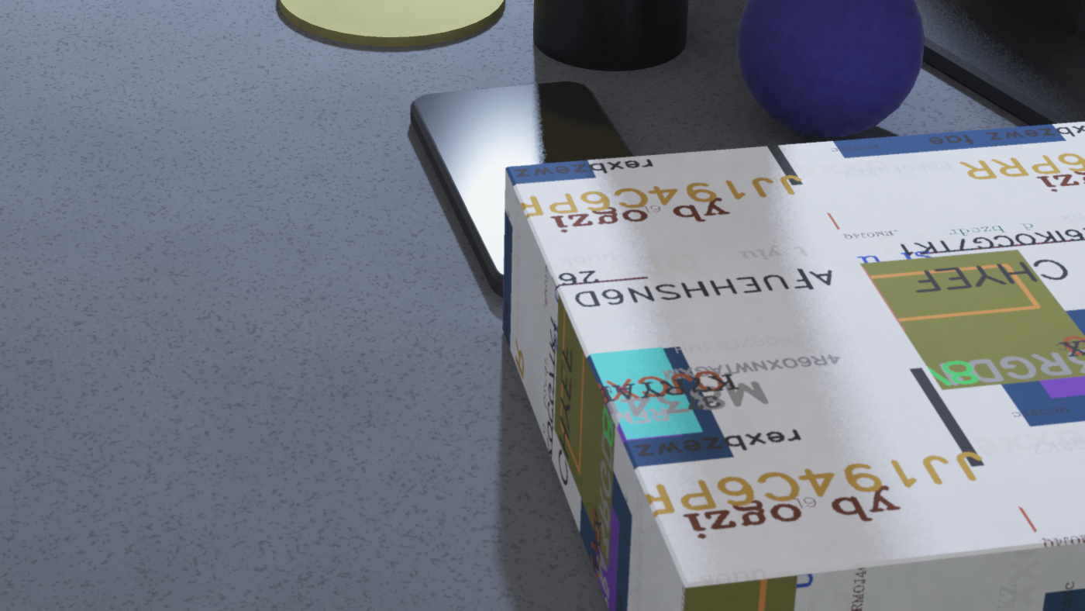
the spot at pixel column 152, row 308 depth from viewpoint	0.761m
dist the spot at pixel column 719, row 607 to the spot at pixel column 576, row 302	0.127m
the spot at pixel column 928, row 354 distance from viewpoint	0.637m
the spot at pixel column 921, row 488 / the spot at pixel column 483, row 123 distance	0.317m
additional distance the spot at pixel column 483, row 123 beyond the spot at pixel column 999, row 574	0.293m
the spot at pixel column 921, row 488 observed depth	0.584m
